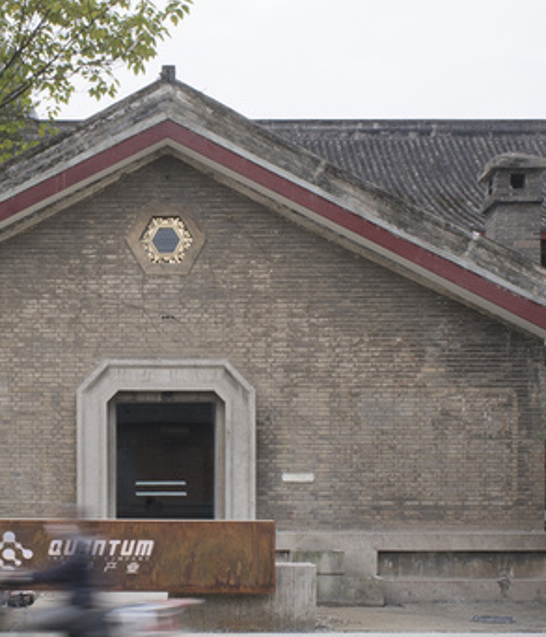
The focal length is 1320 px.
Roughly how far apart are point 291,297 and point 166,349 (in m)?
1.76

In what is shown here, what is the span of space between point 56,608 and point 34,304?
26.5 feet

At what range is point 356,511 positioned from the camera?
1721 centimetres

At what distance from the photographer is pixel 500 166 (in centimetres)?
2129

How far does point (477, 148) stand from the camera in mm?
35485

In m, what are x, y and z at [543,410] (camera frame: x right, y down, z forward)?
(3.47, 1.18, 17.55)

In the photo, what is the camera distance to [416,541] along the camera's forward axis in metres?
17.2

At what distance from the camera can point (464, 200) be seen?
32.2m

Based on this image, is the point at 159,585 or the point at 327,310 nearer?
the point at 159,585

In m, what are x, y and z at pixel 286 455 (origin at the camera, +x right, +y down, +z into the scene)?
(0.16, 1.75, 17.14)

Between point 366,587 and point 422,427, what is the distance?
84.3 inches

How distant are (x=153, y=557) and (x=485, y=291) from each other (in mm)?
5680

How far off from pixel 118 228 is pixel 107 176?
70cm

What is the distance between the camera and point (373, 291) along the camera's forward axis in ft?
57.0

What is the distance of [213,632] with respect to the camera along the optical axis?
14.1 m

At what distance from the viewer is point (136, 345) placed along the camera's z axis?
675 inches

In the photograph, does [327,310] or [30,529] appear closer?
[30,529]

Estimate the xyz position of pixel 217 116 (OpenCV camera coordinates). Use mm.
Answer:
(-712, -2592, 16875)

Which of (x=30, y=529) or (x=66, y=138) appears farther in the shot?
(x=66, y=138)

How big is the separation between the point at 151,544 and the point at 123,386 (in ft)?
11.0

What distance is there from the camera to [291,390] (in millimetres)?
17224
